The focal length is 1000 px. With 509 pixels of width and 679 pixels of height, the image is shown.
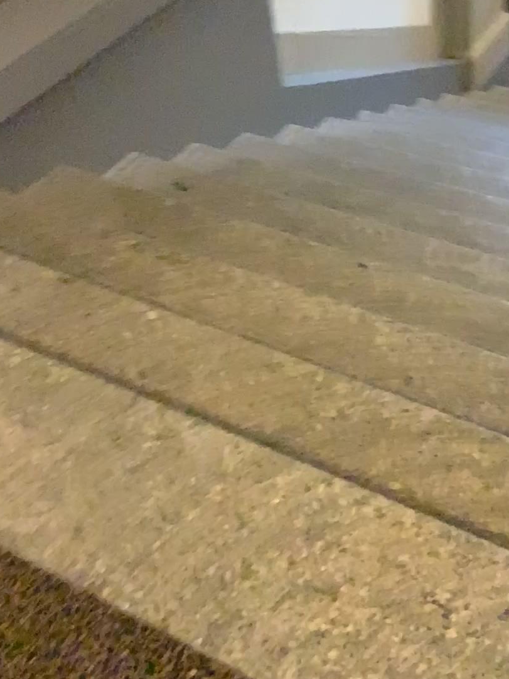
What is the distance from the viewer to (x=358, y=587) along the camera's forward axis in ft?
4.99

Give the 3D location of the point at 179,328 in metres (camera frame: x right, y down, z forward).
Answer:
(-0.17, -0.03, 2.28)

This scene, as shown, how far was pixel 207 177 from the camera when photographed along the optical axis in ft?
11.6

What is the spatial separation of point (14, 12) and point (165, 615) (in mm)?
2152

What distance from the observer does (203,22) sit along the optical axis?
145 inches

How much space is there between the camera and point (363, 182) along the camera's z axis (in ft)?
12.1

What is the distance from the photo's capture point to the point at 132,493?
171 cm

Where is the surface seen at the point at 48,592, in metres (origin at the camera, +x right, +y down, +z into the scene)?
(-0.32, 0.39, 1.60)

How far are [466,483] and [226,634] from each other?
1.81 feet

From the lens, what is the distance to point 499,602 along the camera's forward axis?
4.81ft

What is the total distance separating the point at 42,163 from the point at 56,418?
1493 mm

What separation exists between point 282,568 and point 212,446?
0.28 meters

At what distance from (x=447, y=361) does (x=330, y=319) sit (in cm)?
32

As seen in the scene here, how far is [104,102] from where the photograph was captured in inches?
132

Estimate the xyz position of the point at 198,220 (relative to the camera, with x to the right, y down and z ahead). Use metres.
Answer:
(-0.17, -0.36, 3.03)

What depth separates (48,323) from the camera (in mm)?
2237

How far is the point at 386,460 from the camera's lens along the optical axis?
6.13 ft
